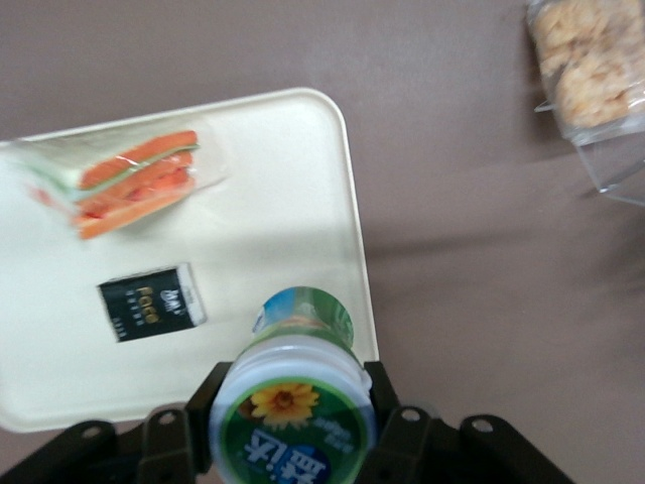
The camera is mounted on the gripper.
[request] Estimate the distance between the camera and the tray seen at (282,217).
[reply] 32.8cm
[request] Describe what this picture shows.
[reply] A black gripper is at a plastic container above a white tray with a wrapped sandwich-like item and a small dark packet, while a bag of light brown food sits off to the right.
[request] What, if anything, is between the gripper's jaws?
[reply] The gripper has a white and green plastic container between its jaws.
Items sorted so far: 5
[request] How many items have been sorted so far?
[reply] 5 items
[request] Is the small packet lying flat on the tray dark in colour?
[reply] Yes, the small packet on the tray is mostly dark.
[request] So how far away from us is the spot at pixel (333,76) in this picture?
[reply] 30.4cm
